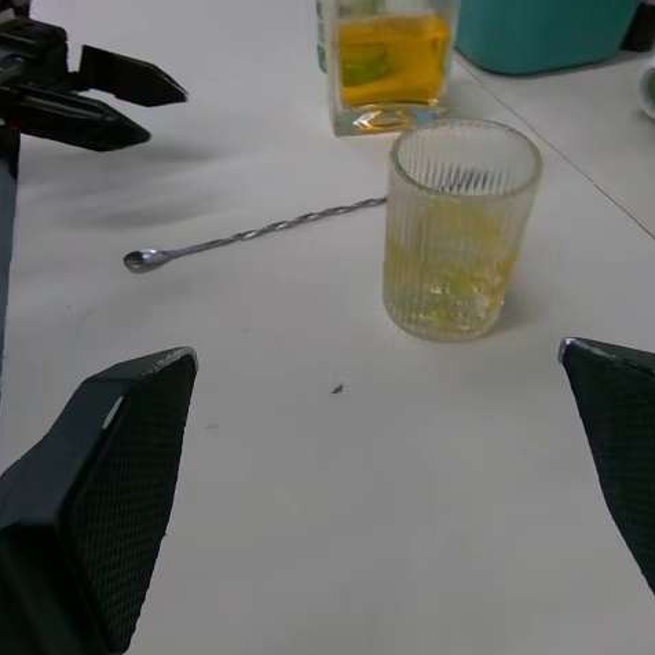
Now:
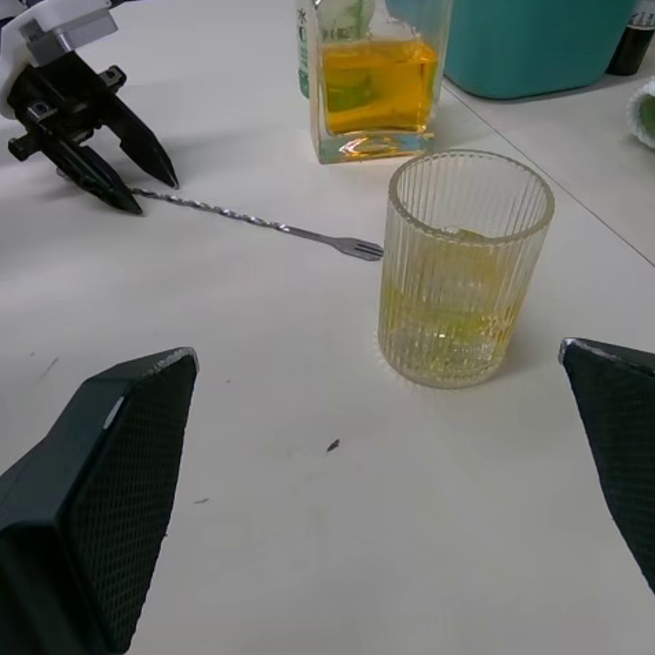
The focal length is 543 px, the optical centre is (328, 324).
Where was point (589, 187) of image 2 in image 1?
[594, 160]
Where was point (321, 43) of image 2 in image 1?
[337, 19]
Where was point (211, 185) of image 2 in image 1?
[232, 155]
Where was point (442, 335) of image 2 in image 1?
[438, 291]
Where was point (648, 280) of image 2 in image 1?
[644, 247]
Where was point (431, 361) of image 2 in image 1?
[429, 316]
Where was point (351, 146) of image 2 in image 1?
[365, 119]
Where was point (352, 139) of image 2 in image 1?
[366, 112]
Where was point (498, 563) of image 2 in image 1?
[482, 492]
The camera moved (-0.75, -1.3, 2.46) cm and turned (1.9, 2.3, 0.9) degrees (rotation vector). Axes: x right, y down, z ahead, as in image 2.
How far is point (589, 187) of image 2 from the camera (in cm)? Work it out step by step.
Match in image 1: (594, 160)
Lens distortion: small
Without the rotation = (594, 160) rotated by (-1.9, -2.3, -0.9) degrees = (563, 178)
Shift in x = 563 - 589 = -26 px
Pixels from centre = 563 - 328 = 235 px
Depth = (focal length · move right - pixels from centre · move ahead) / shift = (543 · (-0.75) - 235 · 2.46) / (-26) = (-407.25 - 578.1) / (-26) = -985.35 / (-26) = 37.9 cm
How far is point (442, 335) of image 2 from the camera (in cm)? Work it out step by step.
Match in image 1: (438, 291)
Lens distortion: small
Without the rotation = (438, 291) rotated by (-1.9, -2.3, -0.9) degrees = (415, 308)
Shift in x = 415 - 442 = -27 px
Pixels from centre = 415 - 328 = 87 px
Depth = (focal length · move right - pixels from centre · move ahead) / shift = (543 · (-0.75) - 87 · 2.46) / (-27) = (-407.25 - 214.02) / (-27) = -621.27 / (-27) = 23.0 cm
